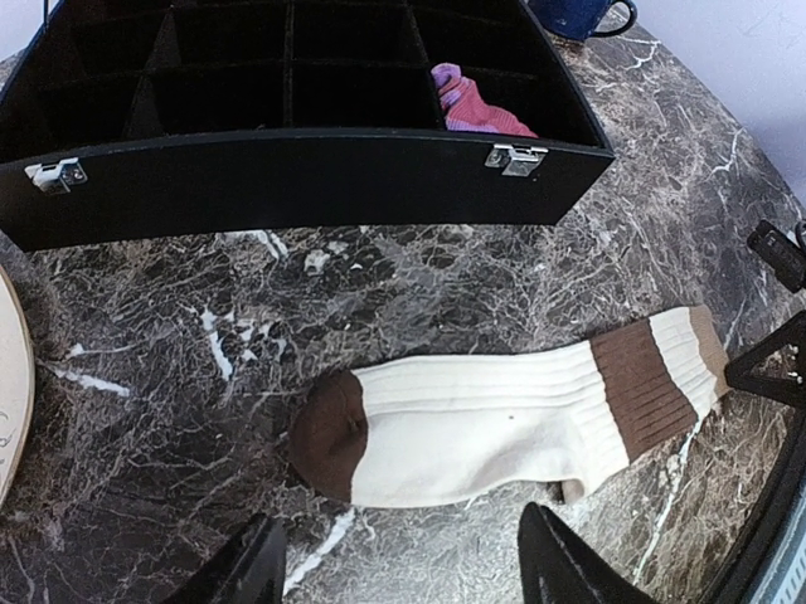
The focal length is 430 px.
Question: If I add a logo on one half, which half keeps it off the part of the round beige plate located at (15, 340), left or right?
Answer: Right

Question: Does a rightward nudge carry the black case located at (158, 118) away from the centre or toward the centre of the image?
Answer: Toward the centre

